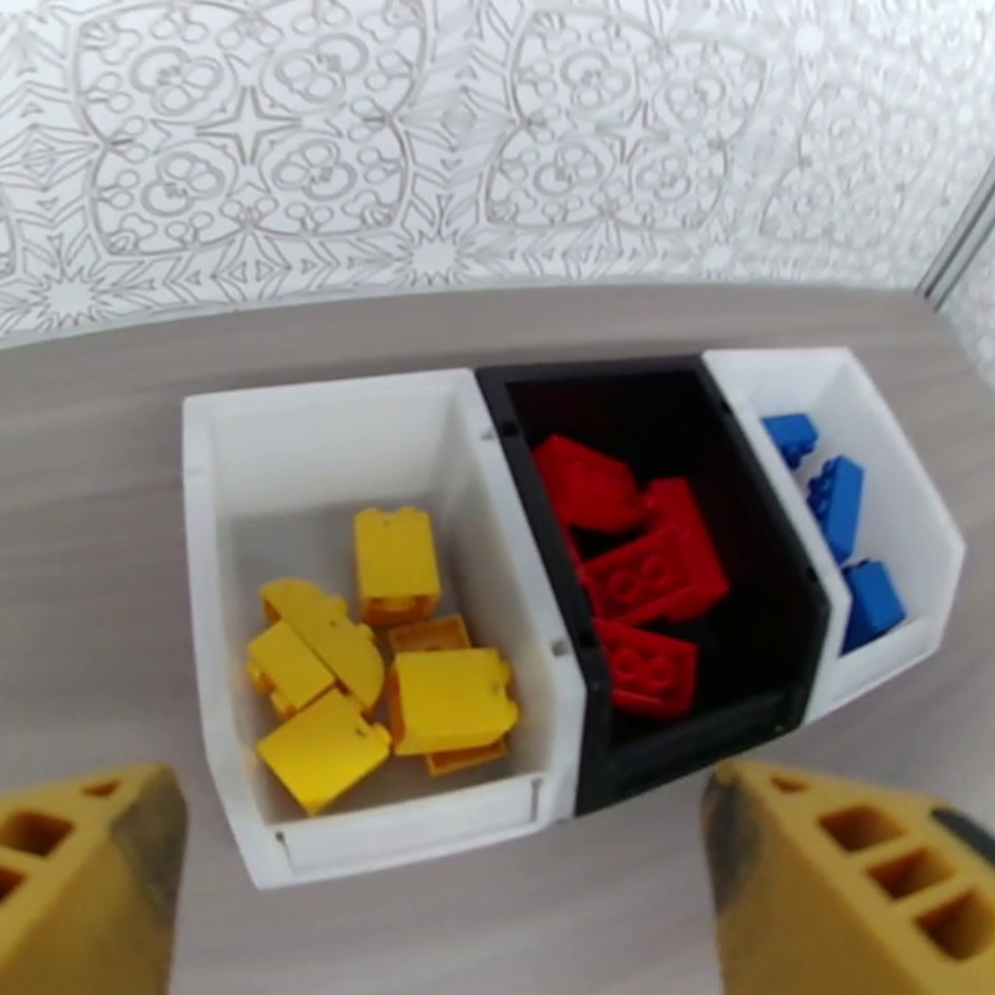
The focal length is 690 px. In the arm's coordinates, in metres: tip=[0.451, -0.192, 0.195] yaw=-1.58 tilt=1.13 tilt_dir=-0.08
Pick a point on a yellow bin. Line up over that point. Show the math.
Yellow bin: at (211, 490)
Where the gripper would land: (370, 870)
Error right in the image ≈ -0.066 m
Error up in the image ≈ 0.122 m
Image right, in the arm's axes = (cos(yaw), sin(yaw)) = (cos(-1.58), sin(-1.58)) = (-0.009, -1.000)
Image up, in the arm's axes = (-sin(yaw), cos(yaw)) = (1.000, -0.009)
Move = error right × image right + error up × image up = -0.066 × (-0.009, -1.000) + 0.122 × (1.000, -0.009) = (0.123, 0.065) m
Target = tip + move = (0.451, -0.192) + (0.123, 0.065) = (0.574, -0.127) m
Length of the move = √(0.123² + 0.065²) = 0.139 m
Lined up already (within 0.02 m)? 0.139 ≥ 0.02, so no
